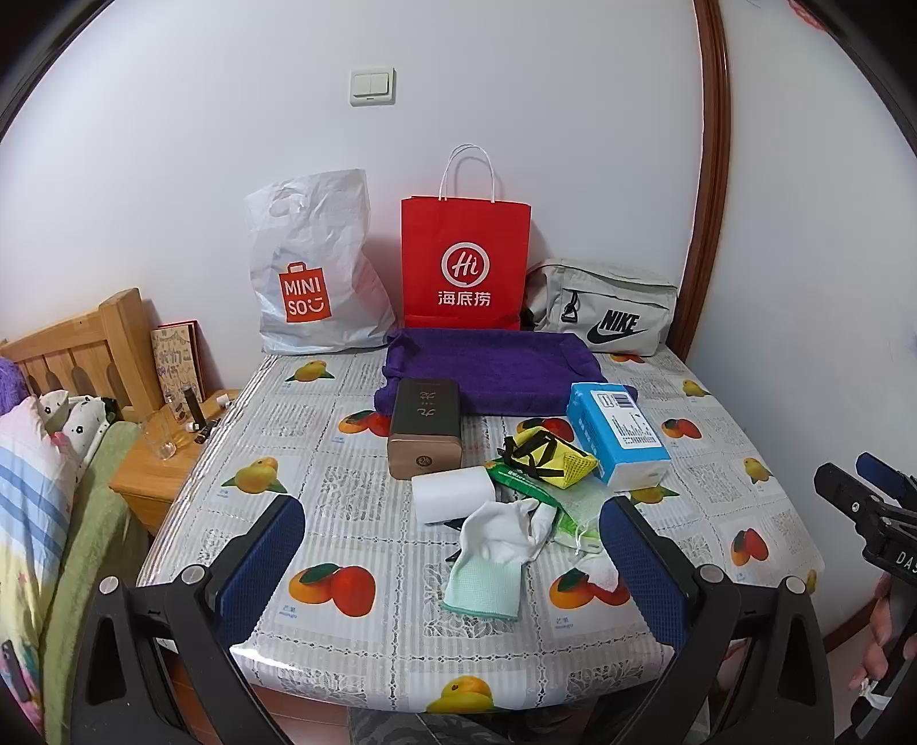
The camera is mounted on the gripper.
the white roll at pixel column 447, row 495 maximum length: 0.081 m
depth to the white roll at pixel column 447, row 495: 0.336 m
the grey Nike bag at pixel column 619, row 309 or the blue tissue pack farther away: The grey Nike bag
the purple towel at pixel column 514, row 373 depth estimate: 0.594 m
